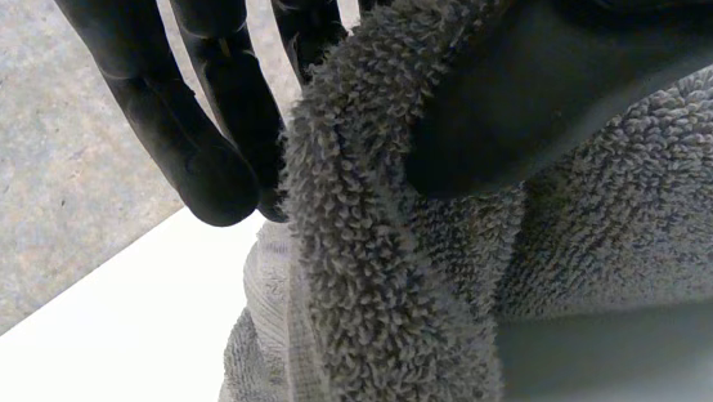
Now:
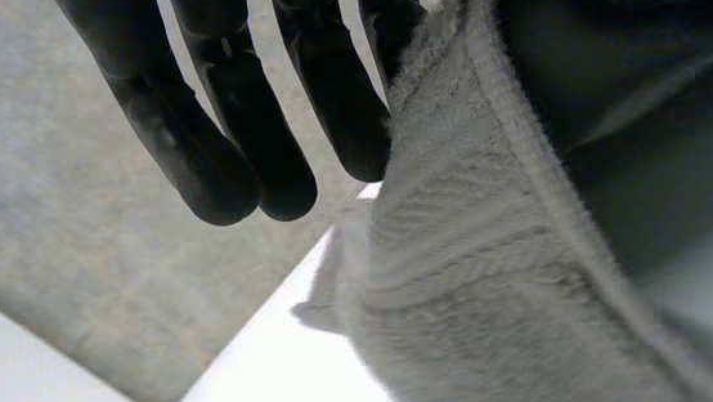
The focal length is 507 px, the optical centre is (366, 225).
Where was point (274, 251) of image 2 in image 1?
[23, 290]
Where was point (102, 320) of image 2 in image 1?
out of view
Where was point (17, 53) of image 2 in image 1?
out of view
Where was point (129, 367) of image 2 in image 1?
out of view
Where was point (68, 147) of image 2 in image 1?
out of view
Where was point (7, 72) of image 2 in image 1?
out of view
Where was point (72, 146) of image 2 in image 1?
out of view
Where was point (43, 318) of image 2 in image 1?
out of view
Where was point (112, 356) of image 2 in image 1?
out of view
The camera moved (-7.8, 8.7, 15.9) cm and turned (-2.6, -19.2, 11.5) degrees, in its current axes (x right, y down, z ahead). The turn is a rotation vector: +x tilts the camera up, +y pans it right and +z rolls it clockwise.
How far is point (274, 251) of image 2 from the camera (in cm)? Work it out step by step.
Same point in image 1: (23, 290)
Lens distortion: small
With the camera's turn undone = (23, 290) rotated by (2.6, 19.2, -11.5) degrees = (246, 301)
Disparity in y = 301 − 251 = 50 px
Pixels from centre = 301 − 225 = 76 px
Depth = (focal length × move down − pixels from centre × move ahead) ÷ disparity = (507 × 8.7 − 76 × 15.9) ÷ 50 = (4410.9 − 1208.4) ÷ 50 = 3202.5 ÷ 50 = 64.0 cm
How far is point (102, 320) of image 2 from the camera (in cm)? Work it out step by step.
Same point in image 1: out of view, so can't triangulate
Depth by eye ≈ 59.4 cm
